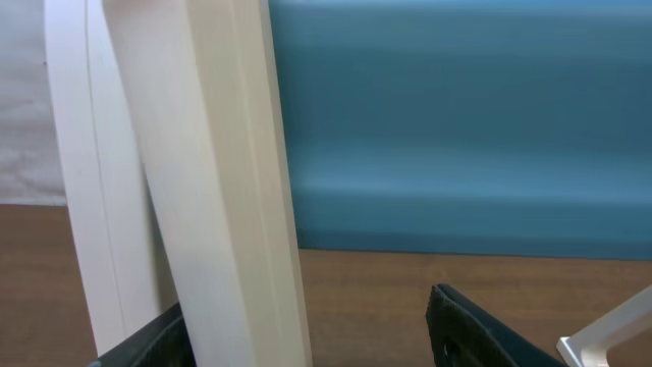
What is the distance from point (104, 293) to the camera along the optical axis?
10.0 cm

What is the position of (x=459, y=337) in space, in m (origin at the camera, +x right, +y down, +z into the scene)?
(0.036, 0.040, 0.088)

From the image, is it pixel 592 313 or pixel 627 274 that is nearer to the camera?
pixel 592 313

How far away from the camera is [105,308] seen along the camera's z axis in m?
0.102

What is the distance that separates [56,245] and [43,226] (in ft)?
0.166

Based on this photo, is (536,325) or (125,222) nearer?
(125,222)

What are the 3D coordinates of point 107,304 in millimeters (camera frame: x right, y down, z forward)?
(-67, 37, 102)

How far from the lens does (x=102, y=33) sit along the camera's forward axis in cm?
8.2

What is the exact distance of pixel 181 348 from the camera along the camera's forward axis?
7.9 cm

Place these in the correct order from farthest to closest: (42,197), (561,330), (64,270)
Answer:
(42,197), (64,270), (561,330)

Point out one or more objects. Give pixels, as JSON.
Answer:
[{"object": "blue bar", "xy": [459, 121]}]

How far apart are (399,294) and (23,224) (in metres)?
0.468

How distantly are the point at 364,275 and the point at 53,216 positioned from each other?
0.408 m

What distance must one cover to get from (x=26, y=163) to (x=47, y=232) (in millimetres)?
89

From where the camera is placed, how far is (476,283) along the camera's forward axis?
1.169 ft

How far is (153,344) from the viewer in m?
0.067

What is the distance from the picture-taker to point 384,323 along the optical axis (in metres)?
0.312

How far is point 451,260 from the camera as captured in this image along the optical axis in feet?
1.269
